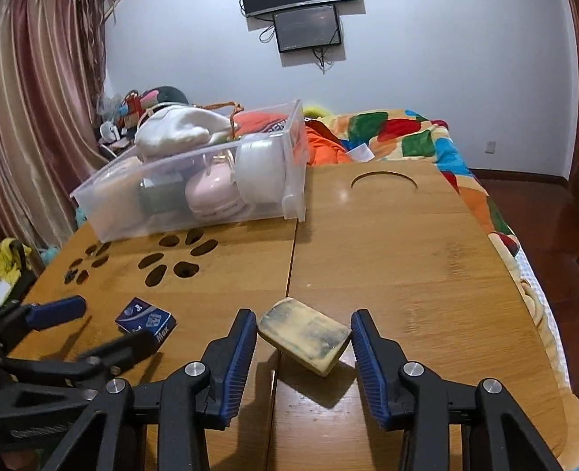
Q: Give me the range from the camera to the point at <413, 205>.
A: Approximately 23 cm
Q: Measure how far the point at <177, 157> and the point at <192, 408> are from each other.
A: Approximately 19 cm
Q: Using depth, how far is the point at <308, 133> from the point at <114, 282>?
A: Approximately 42 cm
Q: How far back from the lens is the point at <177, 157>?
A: Approximately 20 cm
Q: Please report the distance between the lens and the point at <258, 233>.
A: Approximately 23 cm
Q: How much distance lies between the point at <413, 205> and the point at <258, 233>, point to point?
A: Approximately 14 cm
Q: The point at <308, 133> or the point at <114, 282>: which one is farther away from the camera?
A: The point at <308, 133>
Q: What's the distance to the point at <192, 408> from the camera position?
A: Approximately 6 cm
